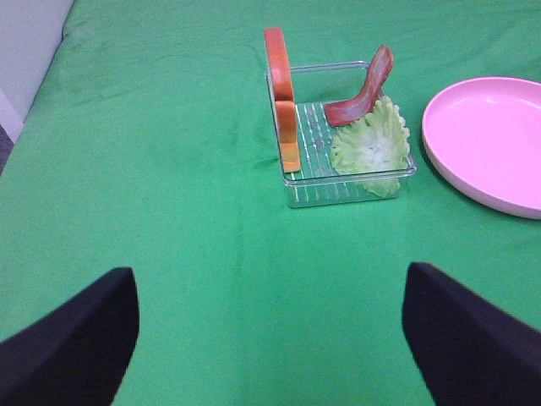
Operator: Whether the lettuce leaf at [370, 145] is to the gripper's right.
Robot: yep
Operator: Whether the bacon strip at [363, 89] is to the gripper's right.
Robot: yep
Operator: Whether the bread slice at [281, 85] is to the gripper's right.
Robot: yep
